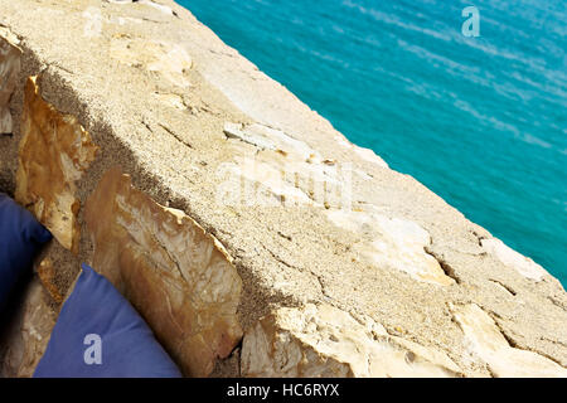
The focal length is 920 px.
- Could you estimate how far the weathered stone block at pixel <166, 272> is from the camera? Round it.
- ~1.5m
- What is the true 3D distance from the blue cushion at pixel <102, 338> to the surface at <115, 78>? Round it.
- ~0.6m
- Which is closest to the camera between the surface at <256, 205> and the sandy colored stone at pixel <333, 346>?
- the sandy colored stone at pixel <333, 346>
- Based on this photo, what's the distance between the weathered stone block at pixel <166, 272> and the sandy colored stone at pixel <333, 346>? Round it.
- ~0.4m
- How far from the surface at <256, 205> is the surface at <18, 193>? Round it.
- ~0.6m
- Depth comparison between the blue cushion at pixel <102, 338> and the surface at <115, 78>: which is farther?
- the surface at <115, 78>
